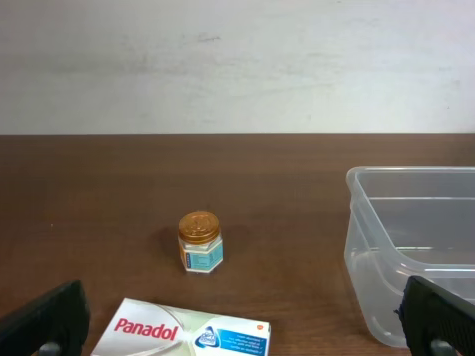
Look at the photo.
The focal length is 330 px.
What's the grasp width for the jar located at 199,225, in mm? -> 41 millimeters.
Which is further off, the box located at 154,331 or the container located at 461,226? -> The container.
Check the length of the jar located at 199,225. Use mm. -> 60 millimeters.
